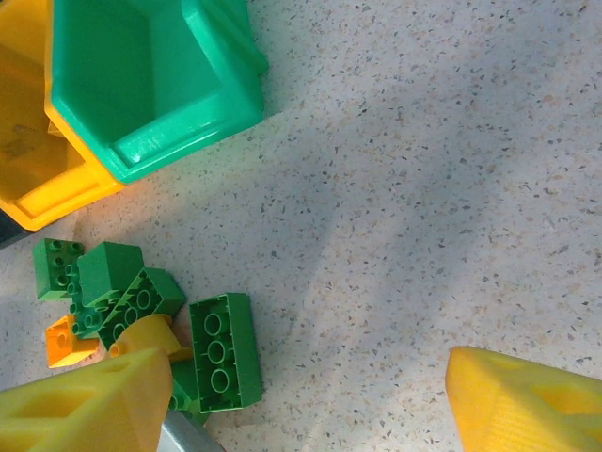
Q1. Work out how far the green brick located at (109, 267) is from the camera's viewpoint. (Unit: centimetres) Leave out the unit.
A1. 25.8

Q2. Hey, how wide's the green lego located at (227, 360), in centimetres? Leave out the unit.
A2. 3.7

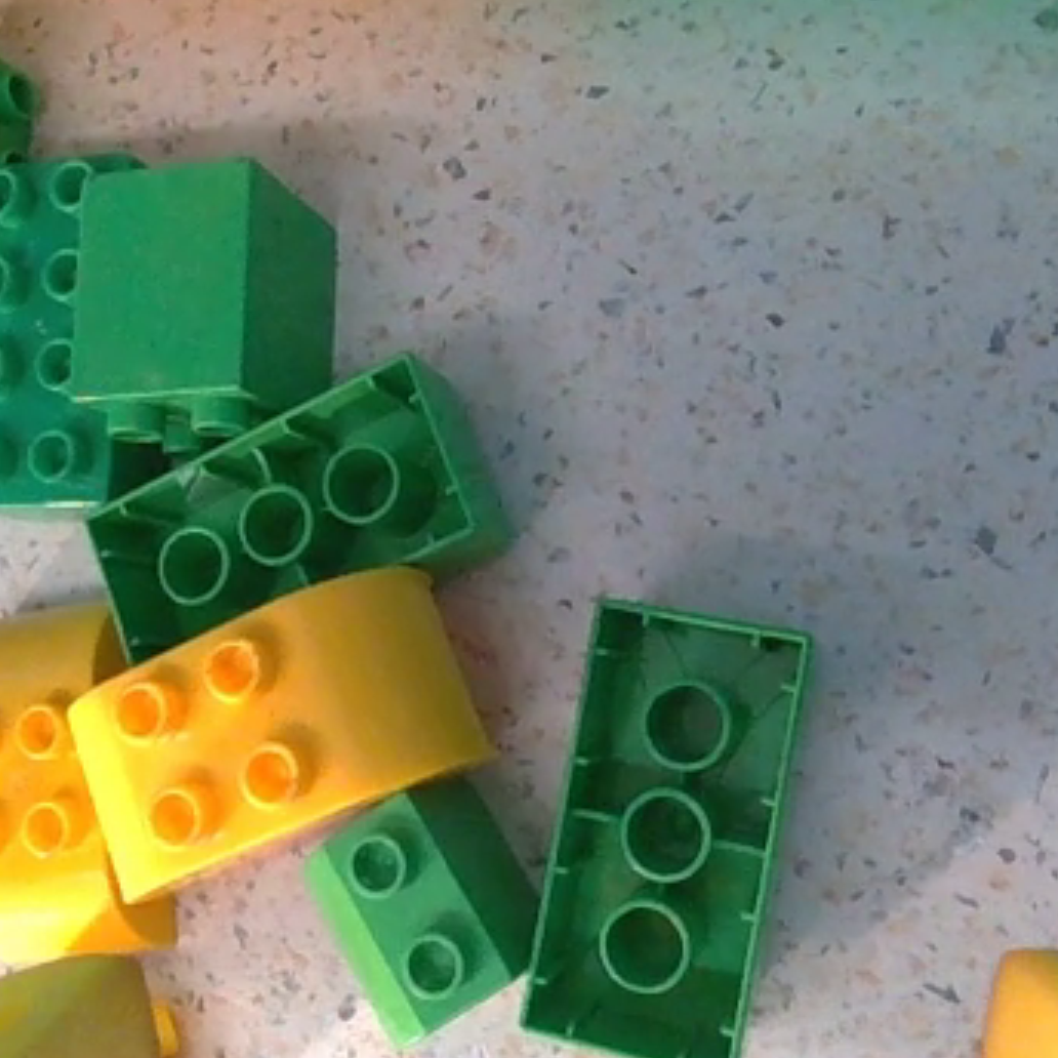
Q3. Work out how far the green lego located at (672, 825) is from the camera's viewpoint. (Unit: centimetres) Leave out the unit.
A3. 17.9

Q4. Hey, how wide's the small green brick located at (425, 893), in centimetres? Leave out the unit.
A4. 3.0

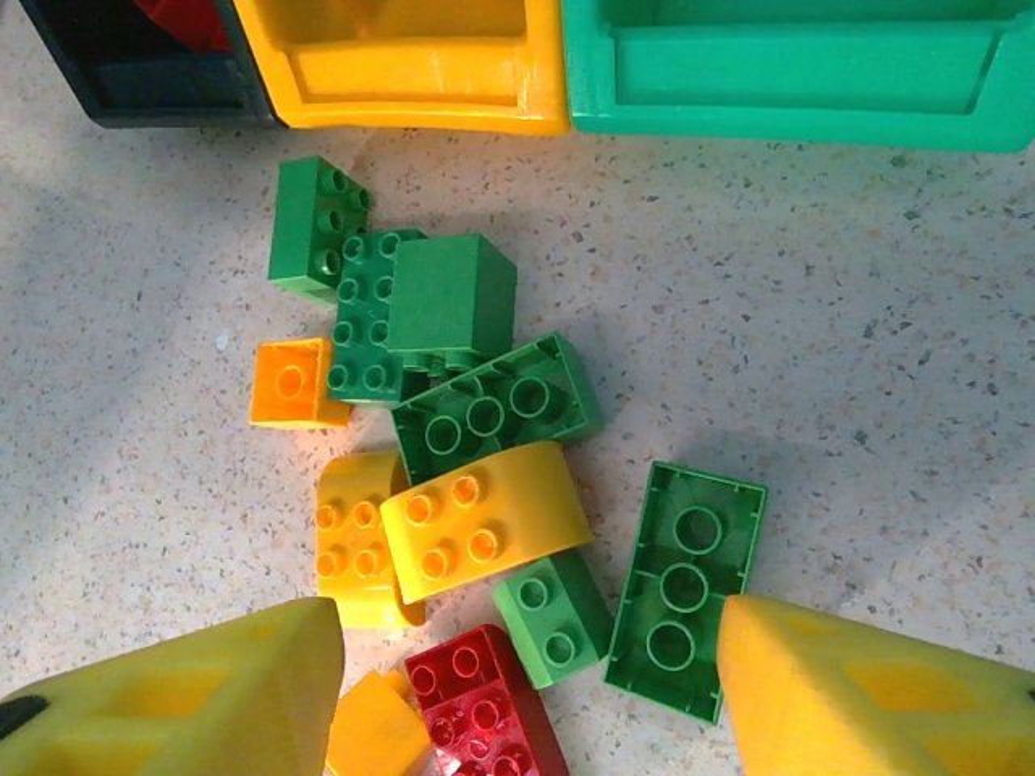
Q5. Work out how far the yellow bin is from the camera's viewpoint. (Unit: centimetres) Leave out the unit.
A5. 21.5

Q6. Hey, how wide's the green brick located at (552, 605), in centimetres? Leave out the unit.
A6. 3.0

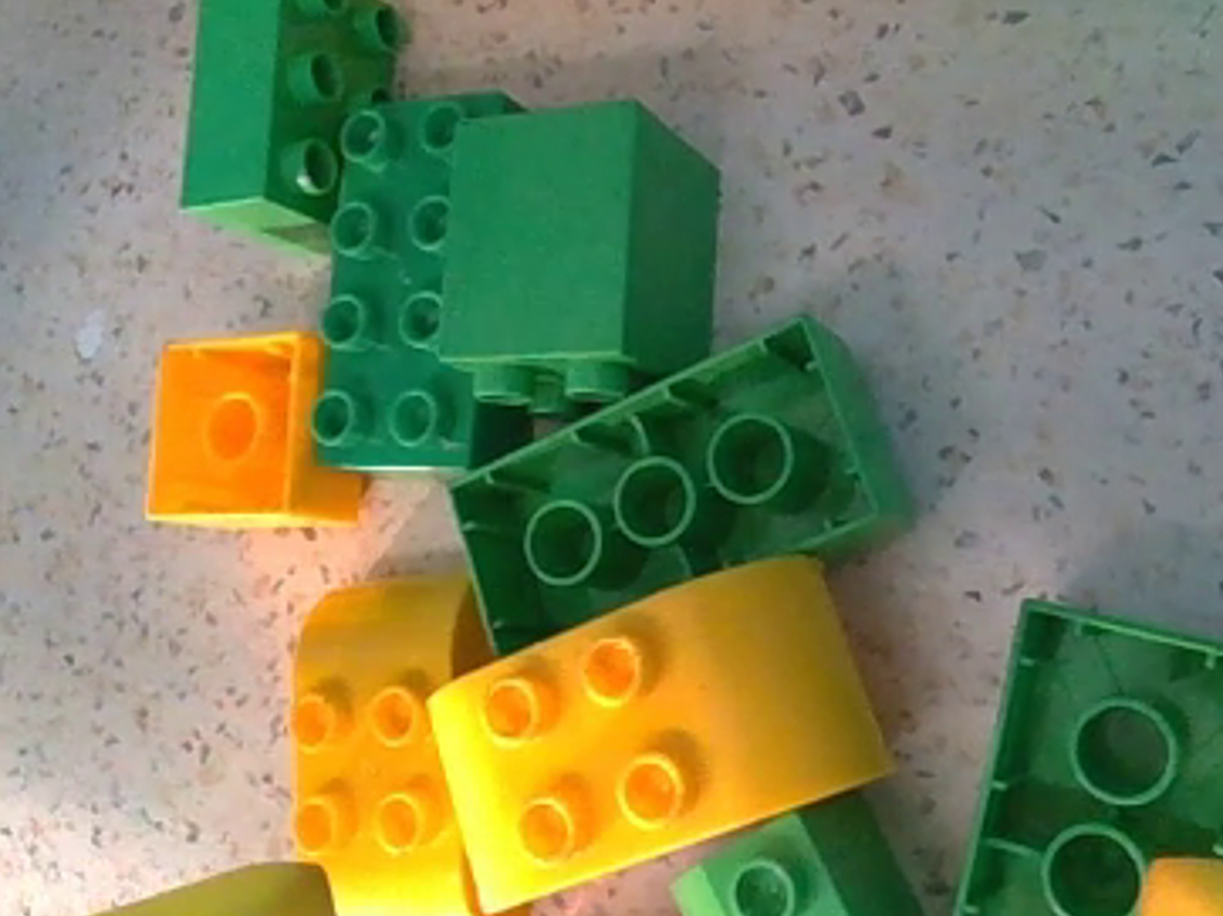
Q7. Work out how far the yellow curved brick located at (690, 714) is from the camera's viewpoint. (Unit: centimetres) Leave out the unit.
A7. 16.8

